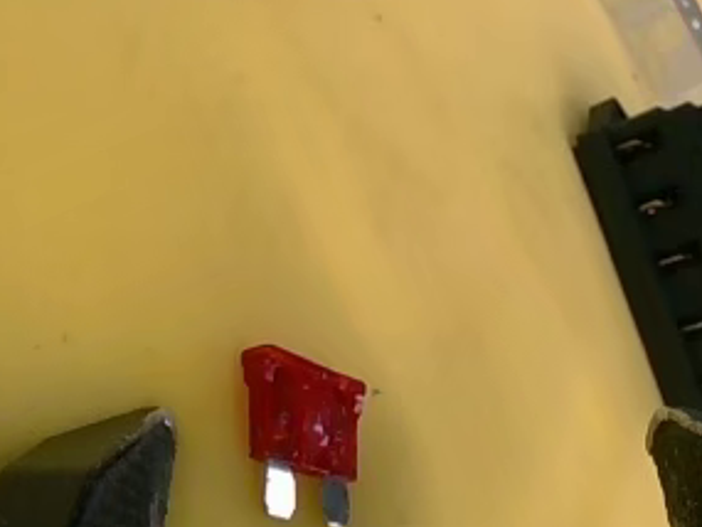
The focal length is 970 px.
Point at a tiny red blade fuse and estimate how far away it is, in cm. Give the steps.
Location: (304, 405)
Edges: (286, 517), (305, 361)
Size in the image = √((305 − 286)² + (517 − 361)²) = 157 px
Actual size ≈ 1.9 cm
Distance = focal length × actual size / size in the image = 970 × 1.9 / 157 = 11.7 cm
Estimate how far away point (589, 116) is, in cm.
27.6
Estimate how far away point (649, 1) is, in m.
0.329
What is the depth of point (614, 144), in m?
0.245
